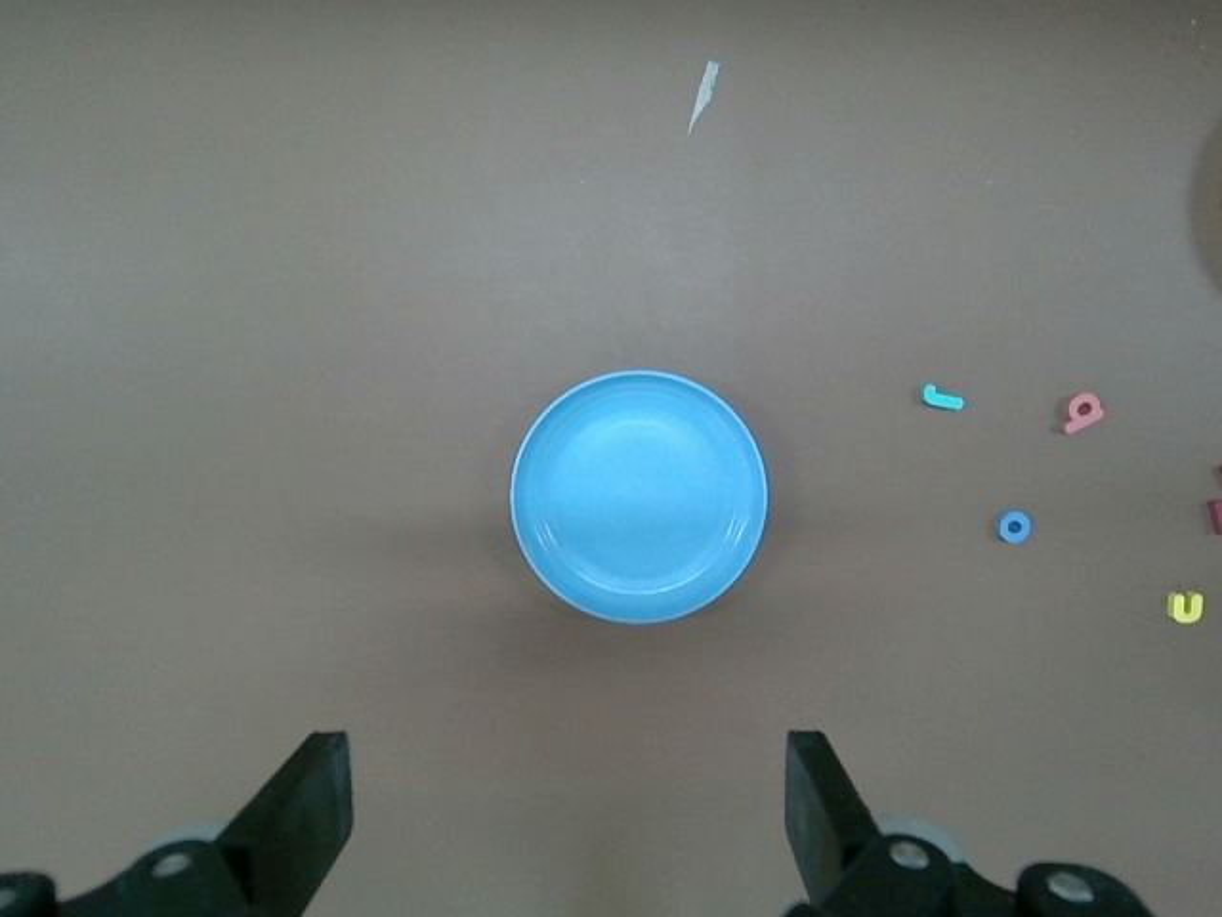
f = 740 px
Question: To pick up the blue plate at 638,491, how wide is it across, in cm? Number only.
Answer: 19.6

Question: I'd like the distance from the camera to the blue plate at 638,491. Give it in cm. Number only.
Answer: 58.7

